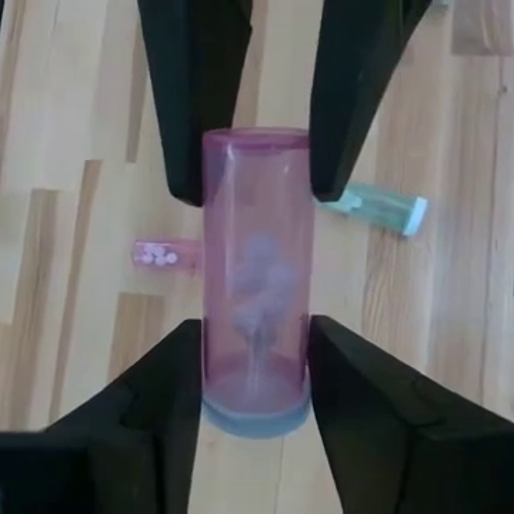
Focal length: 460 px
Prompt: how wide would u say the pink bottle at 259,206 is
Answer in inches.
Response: About 0.8 inches across.

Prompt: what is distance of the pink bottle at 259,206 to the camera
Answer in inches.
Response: Maybe 3.4 inches.

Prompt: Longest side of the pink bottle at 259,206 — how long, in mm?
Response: I make the pink bottle at 259,206 about 61 millimetres.

